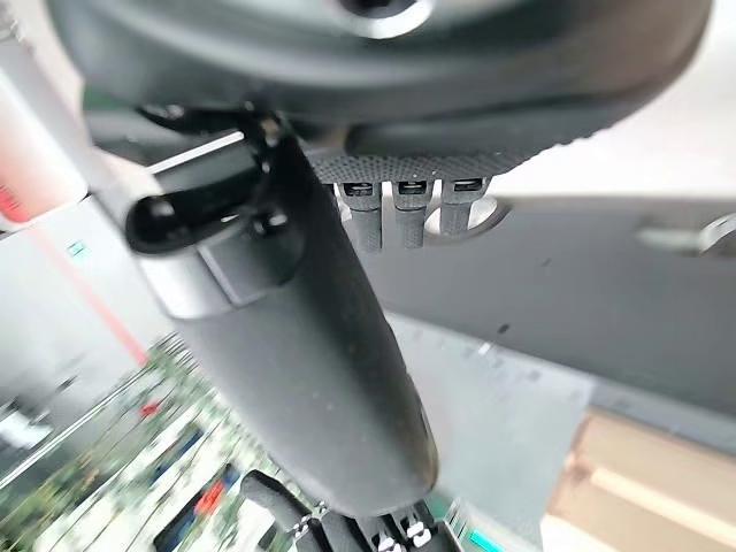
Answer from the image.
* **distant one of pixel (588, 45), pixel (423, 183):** pixel (423, 183)
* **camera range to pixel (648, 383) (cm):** 33
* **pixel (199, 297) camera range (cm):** 5
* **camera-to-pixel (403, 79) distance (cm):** 4
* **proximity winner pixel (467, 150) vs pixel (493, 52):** pixel (493, 52)
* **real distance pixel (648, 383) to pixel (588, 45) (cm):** 39
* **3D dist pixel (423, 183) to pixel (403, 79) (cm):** 8
